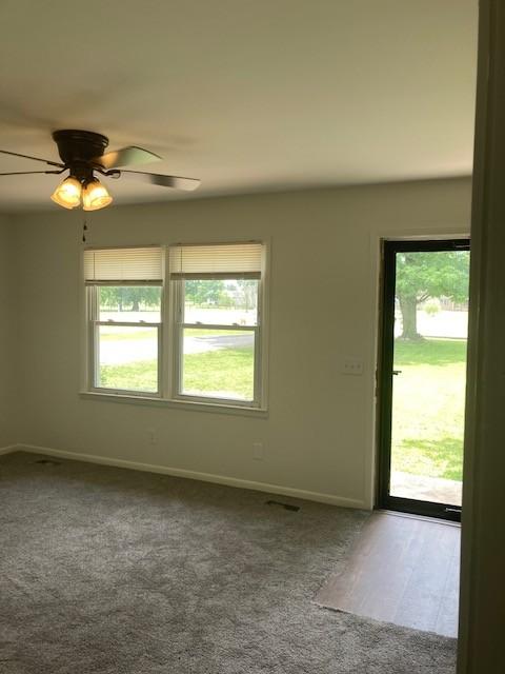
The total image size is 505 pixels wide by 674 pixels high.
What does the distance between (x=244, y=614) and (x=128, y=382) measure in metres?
2.90

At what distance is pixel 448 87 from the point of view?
218 centimetres

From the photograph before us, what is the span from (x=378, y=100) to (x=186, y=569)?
2.78 meters

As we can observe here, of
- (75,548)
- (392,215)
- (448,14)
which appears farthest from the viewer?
(392,215)

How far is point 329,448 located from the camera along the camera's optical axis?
13.9ft

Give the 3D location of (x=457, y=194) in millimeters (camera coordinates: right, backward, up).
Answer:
(1496, -3748, 1042)

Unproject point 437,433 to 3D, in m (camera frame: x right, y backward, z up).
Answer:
(1.47, -4.09, -0.77)

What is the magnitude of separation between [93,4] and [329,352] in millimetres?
3080

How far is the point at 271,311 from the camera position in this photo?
4391 millimetres

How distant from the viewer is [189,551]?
3348 millimetres

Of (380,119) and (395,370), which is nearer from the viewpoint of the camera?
(380,119)

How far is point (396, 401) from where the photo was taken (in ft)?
13.7

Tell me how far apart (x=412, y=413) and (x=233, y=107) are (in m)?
2.79

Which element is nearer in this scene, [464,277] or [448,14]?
[448,14]

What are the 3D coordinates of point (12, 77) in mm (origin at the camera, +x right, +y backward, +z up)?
(-993, -2117, 1071)

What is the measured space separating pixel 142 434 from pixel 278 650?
9.45 feet

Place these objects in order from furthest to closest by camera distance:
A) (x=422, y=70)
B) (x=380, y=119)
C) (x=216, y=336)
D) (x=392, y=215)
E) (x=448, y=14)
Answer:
(x=216, y=336) → (x=392, y=215) → (x=380, y=119) → (x=422, y=70) → (x=448, y=14)

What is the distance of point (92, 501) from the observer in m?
4.16

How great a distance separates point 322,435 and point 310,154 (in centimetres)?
225

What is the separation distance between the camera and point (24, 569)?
10.1 ft

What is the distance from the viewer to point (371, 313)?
405 cm

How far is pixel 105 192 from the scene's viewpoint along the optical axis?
2.63 m

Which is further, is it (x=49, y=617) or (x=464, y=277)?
(x=464, y=277)
